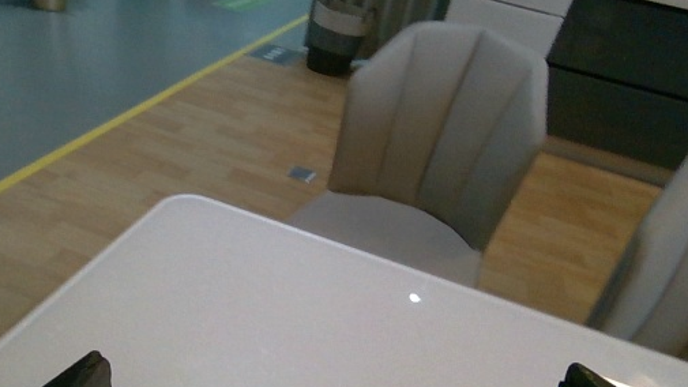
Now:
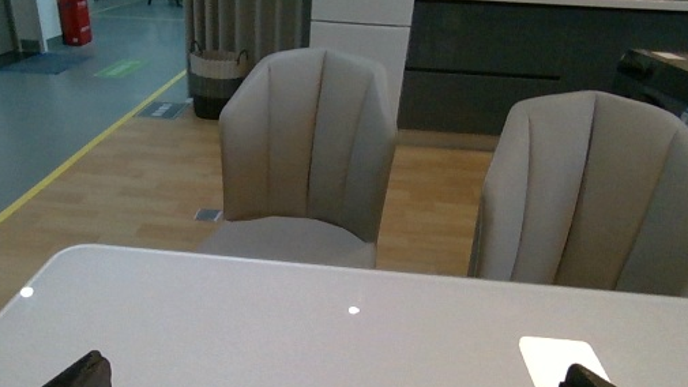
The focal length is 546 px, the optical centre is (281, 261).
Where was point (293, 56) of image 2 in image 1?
[445, 30]
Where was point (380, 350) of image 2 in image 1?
out of view
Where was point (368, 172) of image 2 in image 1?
[497, 175]
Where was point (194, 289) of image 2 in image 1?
[306, 275]
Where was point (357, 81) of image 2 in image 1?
[511, 72]
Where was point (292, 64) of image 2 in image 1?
[441, 38]
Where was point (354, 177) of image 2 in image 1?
[479, 177]
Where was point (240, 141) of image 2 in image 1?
[365, 110]
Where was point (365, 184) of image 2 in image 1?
[490, 187]
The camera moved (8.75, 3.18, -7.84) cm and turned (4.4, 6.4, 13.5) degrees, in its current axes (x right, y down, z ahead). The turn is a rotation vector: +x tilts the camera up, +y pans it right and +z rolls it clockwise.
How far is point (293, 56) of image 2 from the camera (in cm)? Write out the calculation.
Match in image 1: (445, 30)
Lens distortion: small
Corrected for the turn = (445, 30) rotated by (-4.4, -6.4, -13.5) degrees = (327, 59)
Shift in x = 327 - 293 = 34 px
Pixels from centre = 327 - 281 = 46 px
Depth = (focal length × move right - pixels from centre × move ahead) / shift = (546 × 8.75 - 46 × (-7.84)) / 34 = (4777.5 - (-360.64)) / 34 = 5138.14 / 34 = 151.1 cm
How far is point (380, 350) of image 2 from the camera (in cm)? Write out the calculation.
Match in image 1: out of view, so can't triangulate
Depth by eye ≈ 66.2 cm
